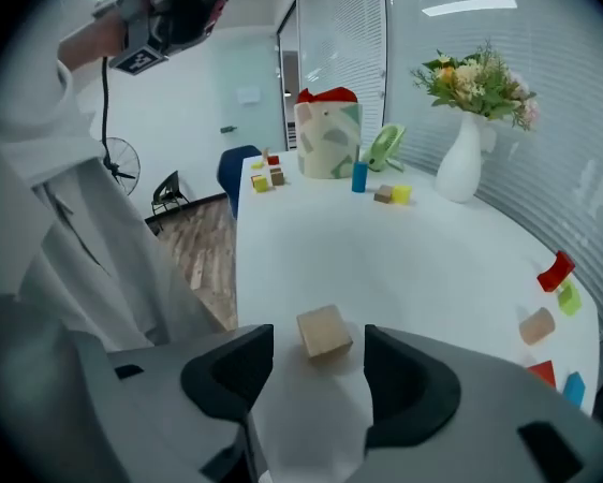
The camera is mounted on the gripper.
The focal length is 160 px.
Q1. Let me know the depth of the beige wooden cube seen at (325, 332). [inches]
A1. 3.7 in

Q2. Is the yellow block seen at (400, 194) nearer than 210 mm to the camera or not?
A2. no

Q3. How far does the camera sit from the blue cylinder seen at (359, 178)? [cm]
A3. 30.7 cm

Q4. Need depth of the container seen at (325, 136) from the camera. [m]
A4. 0.337 m

